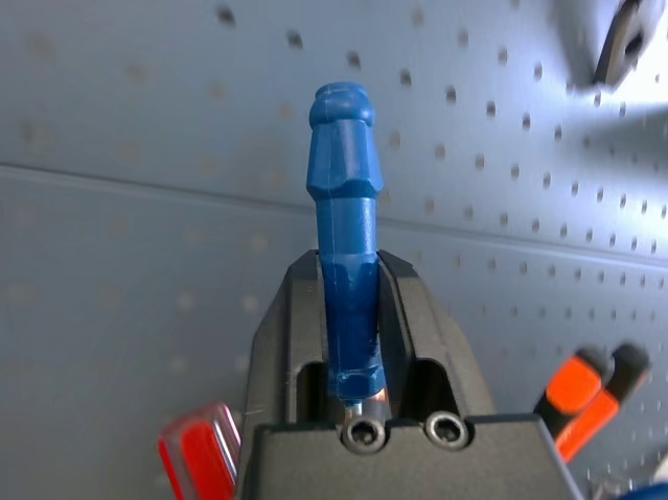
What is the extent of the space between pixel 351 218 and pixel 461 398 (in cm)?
6.2

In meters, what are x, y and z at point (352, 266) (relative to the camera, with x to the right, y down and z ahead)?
(0.005, 0.005, 0.121)

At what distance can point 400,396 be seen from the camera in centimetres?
9.1

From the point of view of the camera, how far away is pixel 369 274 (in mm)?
122

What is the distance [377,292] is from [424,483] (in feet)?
0.235

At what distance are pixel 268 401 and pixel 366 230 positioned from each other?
2.47 inches

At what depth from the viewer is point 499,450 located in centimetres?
5.8

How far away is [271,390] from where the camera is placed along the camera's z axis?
0.252ft

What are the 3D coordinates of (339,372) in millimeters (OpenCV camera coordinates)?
(2, 37, 125)

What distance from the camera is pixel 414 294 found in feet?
0.343

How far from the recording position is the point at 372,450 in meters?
0.059

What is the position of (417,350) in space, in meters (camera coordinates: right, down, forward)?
(0.018, 0.021, 0.087)

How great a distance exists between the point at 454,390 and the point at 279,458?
0.118 ft

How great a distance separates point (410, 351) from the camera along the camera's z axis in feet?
0.287

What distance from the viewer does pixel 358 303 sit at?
12.2cm

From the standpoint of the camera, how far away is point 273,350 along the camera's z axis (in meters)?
0.087

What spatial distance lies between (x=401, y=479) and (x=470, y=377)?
1.23 inches

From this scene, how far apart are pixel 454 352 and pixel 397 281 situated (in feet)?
0.092
